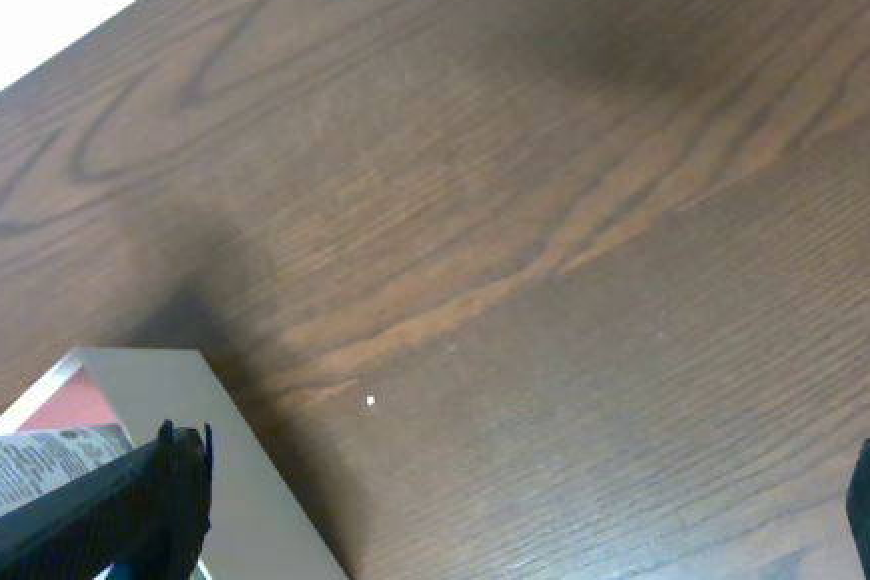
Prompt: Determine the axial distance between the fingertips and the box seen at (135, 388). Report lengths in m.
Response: Approximately 0.219 meters.

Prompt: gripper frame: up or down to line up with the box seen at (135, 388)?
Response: Down.

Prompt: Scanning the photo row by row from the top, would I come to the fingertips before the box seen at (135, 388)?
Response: No.

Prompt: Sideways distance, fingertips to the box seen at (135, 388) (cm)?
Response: Left 21.8 centimeters.

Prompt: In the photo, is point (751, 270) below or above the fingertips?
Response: Above.

